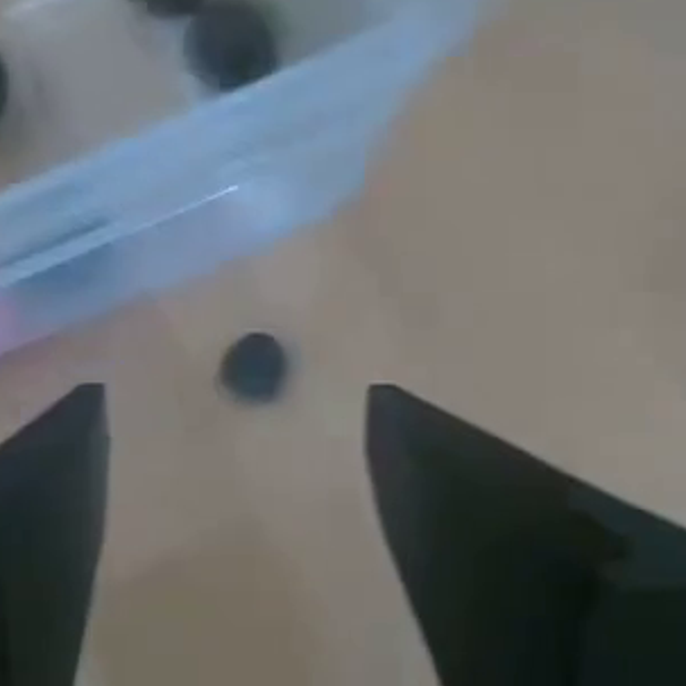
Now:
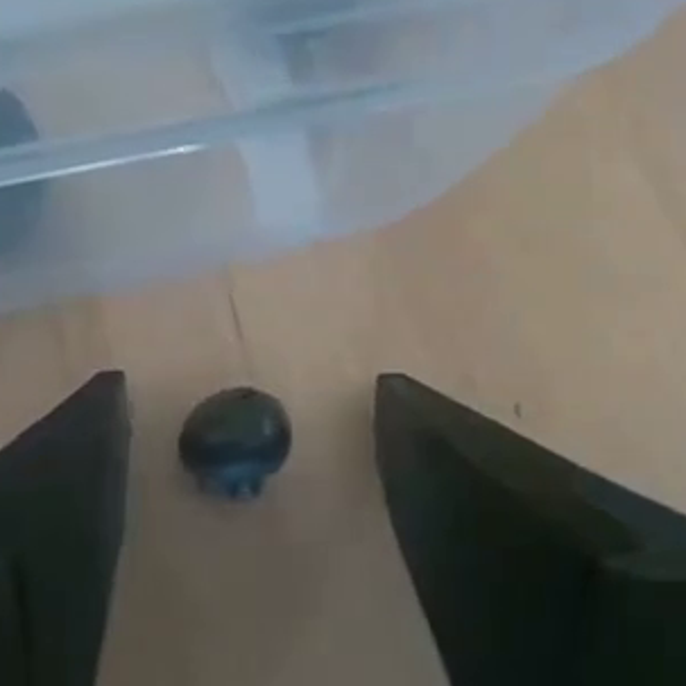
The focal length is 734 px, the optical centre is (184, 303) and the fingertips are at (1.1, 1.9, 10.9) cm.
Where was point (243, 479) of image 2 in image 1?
[262, 390]
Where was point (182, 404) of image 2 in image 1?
[218, 352]
